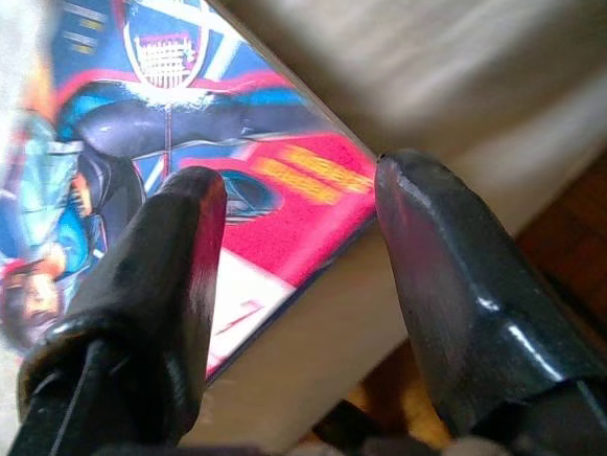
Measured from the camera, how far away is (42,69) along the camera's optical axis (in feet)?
0.619

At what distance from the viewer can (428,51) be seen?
0.137m

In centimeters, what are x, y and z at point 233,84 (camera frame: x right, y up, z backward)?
(-2.6, 5.2, -15.0)

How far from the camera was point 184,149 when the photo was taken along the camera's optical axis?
16.2 centimetres

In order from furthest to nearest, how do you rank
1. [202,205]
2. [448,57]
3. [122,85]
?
[122,85] → [448,57] → [202,205]

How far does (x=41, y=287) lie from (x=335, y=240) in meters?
0.159

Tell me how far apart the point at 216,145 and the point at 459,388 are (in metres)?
0.121

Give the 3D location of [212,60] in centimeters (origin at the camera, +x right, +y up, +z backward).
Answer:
(-3.4, 6.2, -15.2)

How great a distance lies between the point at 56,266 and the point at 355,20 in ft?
0.573

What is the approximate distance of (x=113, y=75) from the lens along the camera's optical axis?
172 millimetres

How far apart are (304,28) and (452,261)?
11.6 centimetres

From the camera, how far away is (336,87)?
14.9 cm

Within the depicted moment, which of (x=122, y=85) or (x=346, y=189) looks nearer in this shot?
(x=346, y=189)

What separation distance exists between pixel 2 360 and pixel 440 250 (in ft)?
0.831

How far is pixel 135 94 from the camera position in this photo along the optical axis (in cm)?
16.8

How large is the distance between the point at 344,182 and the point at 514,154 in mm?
63

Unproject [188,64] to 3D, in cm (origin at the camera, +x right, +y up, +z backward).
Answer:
(-4.4, 6.2, -15.7)

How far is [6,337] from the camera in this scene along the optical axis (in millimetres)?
220

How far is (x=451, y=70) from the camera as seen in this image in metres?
0.137

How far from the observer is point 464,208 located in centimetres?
6.7

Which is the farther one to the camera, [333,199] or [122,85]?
[122,85]

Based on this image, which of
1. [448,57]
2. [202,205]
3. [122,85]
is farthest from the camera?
[122,85]

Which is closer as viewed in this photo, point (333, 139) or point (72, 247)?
point (333, 139)
